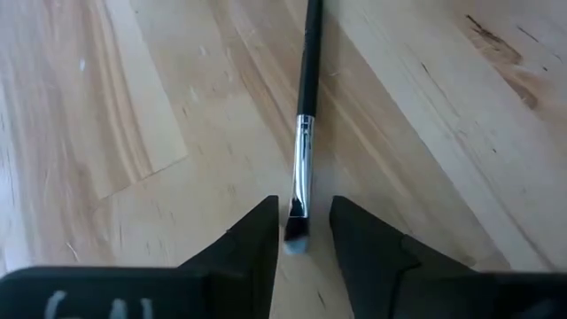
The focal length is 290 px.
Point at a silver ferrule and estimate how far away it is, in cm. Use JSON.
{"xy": [299, 209], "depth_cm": 10.6}
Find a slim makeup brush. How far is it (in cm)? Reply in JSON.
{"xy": [296, 237], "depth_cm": 10.4}
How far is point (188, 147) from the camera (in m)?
0.12
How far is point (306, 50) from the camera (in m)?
0.13
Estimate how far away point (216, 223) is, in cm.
11.3
